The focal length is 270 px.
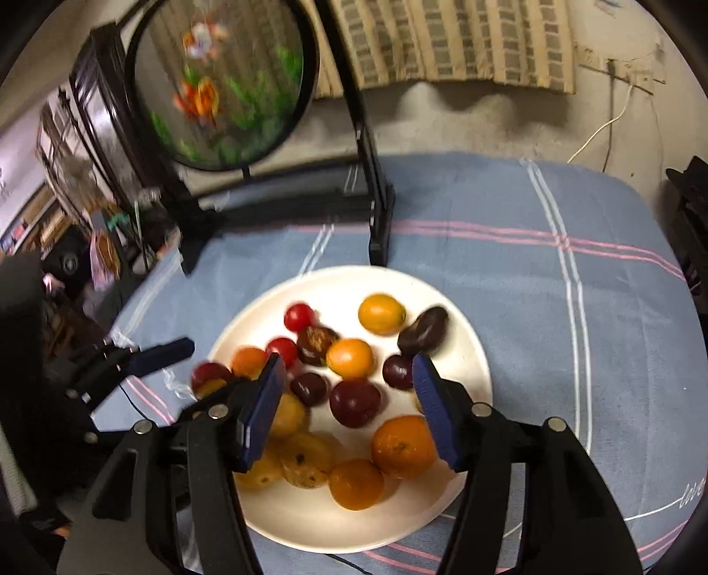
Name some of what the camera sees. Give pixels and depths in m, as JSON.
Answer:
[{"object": "plums", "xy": [354, 403], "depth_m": 0.180}, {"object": "mandarin", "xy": [403, 447], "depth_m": 0.146}]

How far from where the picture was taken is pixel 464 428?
0.069m

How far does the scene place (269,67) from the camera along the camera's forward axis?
20.8cm

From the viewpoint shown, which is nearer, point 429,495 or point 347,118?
point 429,495

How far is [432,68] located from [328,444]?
84.8 cm

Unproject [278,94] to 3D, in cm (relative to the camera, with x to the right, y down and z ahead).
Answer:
(-7.9, -21.3, 23.5)

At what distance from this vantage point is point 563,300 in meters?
0.200

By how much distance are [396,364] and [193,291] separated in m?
0.336

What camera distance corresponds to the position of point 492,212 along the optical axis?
0.295m

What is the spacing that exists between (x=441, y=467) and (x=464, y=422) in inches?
4.71

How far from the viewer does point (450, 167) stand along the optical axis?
38.1 cm

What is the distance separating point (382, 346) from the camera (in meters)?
0.237

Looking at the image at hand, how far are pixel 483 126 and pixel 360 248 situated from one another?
0.738 metres

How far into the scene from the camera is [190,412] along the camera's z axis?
10.7 cm

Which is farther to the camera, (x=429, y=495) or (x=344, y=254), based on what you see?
(x=344, y=254)

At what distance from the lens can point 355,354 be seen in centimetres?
20.8

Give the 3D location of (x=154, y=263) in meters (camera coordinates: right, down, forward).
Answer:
(-1.316, -0.168, 1.477)

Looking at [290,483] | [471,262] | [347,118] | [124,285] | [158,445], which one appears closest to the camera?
[158,445]
